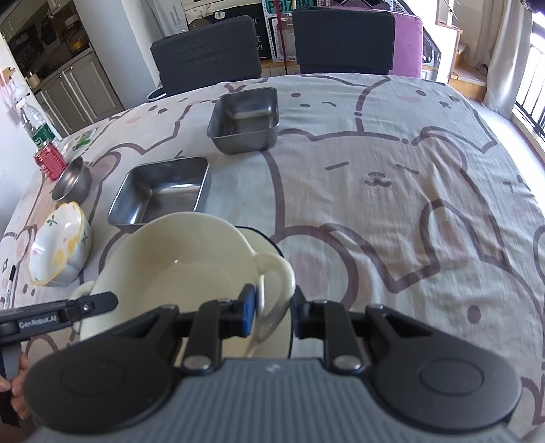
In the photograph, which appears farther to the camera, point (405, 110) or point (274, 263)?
point (405, 110)

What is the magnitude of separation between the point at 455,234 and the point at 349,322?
26.5cm

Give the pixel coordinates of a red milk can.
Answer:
(49, 160)

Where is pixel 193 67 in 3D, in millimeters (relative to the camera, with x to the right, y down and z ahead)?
(-294, -608, 764)

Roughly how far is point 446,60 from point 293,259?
2390mm

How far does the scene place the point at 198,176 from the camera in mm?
334

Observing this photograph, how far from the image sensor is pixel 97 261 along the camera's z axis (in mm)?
303

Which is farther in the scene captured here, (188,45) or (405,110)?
(188,45)

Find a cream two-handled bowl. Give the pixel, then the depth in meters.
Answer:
(184,269), 0.199 meters

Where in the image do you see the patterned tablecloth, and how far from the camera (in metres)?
[391,191], 0.299 metres

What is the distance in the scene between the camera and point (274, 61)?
1.688 metres

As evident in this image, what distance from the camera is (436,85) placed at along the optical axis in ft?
1.438

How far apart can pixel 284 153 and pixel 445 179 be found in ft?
0.795

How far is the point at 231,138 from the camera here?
33.7 cm

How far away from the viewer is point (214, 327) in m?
0.073

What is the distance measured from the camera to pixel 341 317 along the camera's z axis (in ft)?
0.266

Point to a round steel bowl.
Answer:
[73, 179]

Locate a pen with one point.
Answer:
(10,286)

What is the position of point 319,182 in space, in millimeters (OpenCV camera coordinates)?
(61, -65, 322)

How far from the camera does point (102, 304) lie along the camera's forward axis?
6.78 inches

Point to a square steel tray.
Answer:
(245, 119)

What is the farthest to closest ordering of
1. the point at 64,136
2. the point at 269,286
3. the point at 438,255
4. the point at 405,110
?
1. the point at 64,136
2. the point at 405,110
3. the point at 438,255
4. the point at 269,286

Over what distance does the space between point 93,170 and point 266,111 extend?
0.377 meters
